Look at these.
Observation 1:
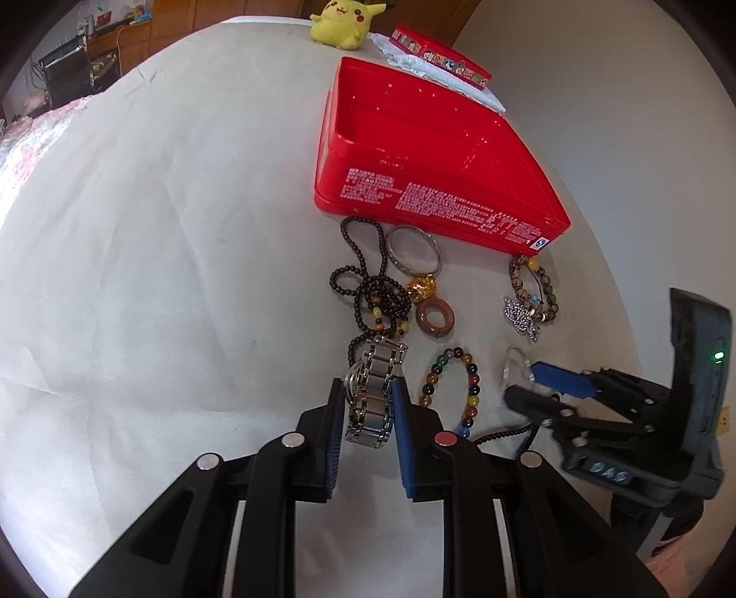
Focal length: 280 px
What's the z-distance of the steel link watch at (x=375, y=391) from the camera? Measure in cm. 12.3 cm
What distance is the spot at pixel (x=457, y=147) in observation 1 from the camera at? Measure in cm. 33.3 cm
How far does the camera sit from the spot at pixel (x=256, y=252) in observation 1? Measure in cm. 17.3 cm
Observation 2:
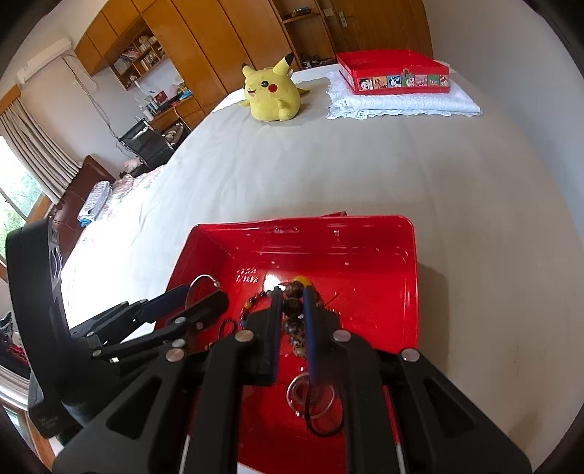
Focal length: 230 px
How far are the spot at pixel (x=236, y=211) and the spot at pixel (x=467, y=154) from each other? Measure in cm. 39.3 cm
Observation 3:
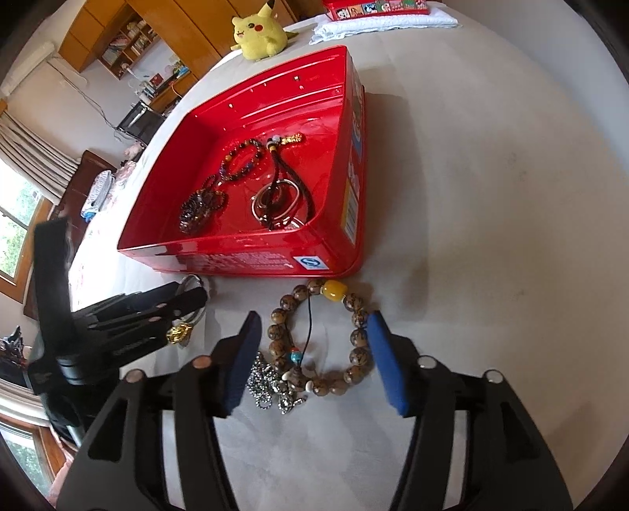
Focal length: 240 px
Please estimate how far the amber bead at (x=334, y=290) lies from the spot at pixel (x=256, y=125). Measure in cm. 26.1 cm
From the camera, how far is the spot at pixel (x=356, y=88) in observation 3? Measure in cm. 17.7 cm
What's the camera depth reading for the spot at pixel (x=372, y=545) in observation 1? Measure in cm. 12.1 cm
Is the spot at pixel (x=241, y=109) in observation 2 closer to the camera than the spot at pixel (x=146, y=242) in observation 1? no
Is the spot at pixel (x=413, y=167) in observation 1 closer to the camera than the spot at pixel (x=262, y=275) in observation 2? yes
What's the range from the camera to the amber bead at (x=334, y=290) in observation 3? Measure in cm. 14.9 cm
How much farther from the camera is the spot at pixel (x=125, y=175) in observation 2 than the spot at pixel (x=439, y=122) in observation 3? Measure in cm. 172.6 cm
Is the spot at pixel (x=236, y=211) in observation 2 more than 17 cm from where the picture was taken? yes
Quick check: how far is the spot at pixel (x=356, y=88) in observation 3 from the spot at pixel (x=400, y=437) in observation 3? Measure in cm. 26.8 cm
